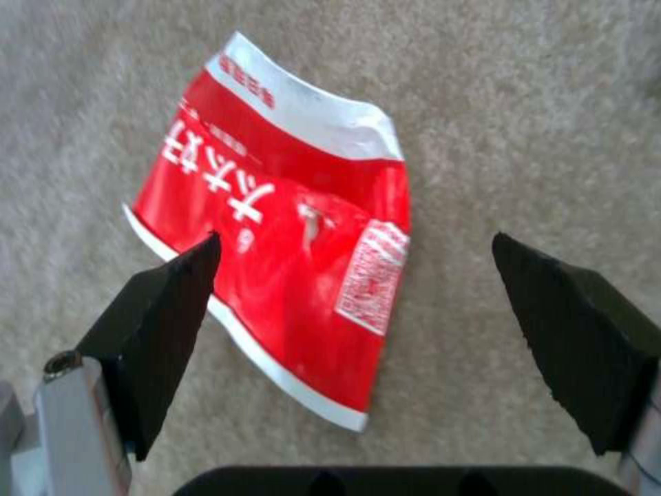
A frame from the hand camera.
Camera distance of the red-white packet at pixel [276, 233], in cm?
16.9 cm

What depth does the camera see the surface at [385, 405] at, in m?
0.160 m

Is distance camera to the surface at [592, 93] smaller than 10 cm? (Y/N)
N

